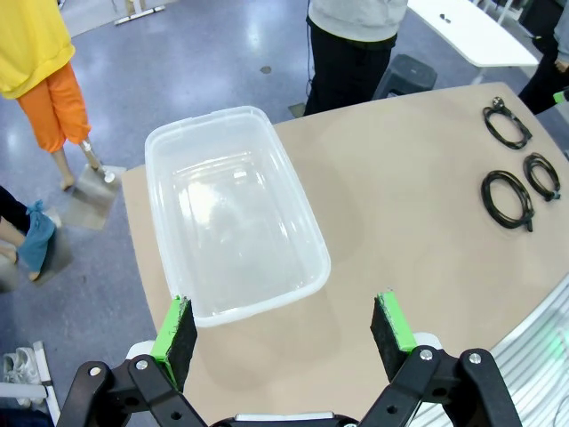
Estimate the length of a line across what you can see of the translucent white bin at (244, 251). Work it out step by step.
True size ≈ 21.3 cm
Edges: (157, 237), (302, 189)
Size in the image = √((302 - 157)² + (237 - 189)²) = 153 px
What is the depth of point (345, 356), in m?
0.467
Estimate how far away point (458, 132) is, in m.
0.709
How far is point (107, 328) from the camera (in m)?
1.252
